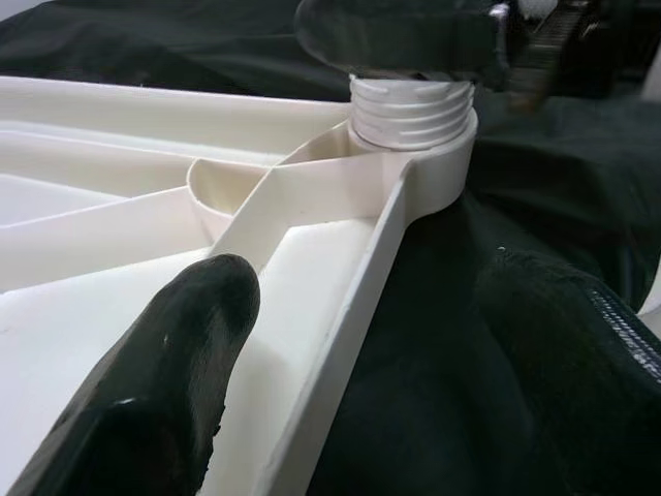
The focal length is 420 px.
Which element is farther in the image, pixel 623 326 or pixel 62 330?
pixel 62 330

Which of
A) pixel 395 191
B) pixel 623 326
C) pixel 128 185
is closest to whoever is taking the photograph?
pixel 623 326

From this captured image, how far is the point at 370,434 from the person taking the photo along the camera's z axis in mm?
118

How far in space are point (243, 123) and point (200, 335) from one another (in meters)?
0.16

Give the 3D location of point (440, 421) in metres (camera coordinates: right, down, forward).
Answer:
(0.031, 0.049, 0.119)

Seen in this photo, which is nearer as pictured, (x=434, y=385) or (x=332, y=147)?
(x=434, y=385)

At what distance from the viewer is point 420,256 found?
16.7 centimetres

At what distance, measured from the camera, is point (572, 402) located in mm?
67

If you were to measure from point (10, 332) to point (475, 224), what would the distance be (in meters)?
0.18

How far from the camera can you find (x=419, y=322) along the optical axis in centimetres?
14.4

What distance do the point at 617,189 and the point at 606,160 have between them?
1.8 cm

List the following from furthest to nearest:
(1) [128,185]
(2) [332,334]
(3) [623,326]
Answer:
(1) [128,185] → (2) [332,334] → (3) [623,326]

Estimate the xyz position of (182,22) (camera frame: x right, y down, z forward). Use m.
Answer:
(-0.130, -0.195, 0.356)

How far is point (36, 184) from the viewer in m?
0.22

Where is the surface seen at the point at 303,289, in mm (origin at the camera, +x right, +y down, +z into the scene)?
(-11, 15, 147)

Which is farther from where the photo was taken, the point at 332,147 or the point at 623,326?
the point at 332,147

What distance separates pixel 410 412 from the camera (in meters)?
0.12

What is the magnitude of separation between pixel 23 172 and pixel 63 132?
32mm

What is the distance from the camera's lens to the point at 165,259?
0.17 metres

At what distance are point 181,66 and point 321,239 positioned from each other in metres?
0.21

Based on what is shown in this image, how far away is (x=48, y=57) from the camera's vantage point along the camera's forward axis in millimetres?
325

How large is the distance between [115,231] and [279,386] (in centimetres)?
9.7

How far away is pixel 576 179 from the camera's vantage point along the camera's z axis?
0.18 metres
